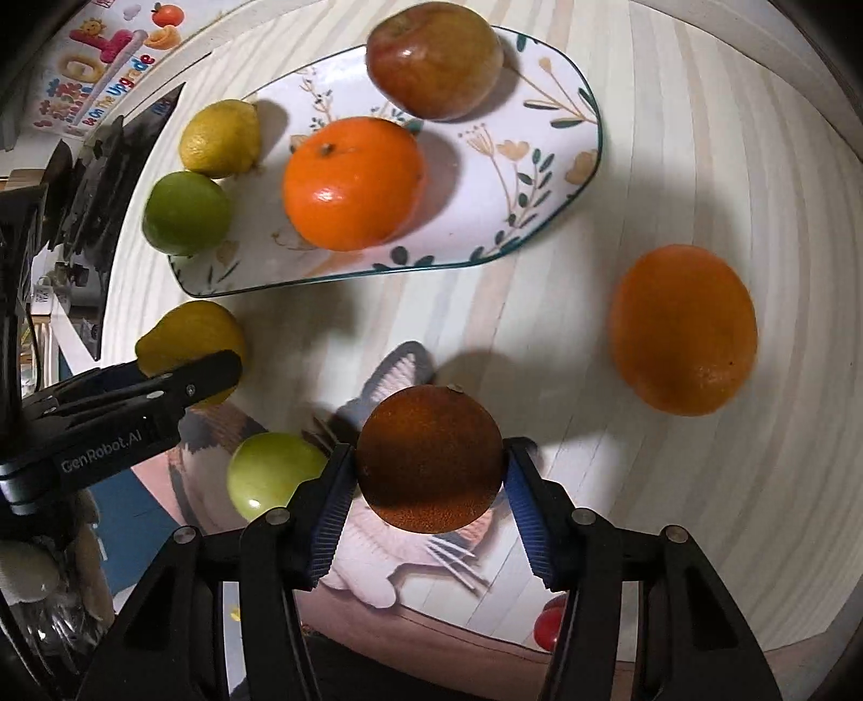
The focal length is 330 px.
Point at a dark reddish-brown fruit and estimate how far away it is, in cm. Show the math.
Pixel: (430, 448)
Endpoints: (356, 459), (503, 459)
Size in pixels = 503 - 356 = 147 px
True size: about 4.9 cm
Depth = focal length * true size / size in pixels = 330 * 4.9 / 147 = 11.0 cm
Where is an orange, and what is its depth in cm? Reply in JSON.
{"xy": [681, 322], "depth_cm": 8.3}
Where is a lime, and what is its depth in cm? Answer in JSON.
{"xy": [187, 210], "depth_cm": 13.6}
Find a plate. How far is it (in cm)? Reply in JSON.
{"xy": [505, 169], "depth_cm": 13.1}
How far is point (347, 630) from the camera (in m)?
0.179
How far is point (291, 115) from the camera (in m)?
0.163
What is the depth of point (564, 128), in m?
0.112
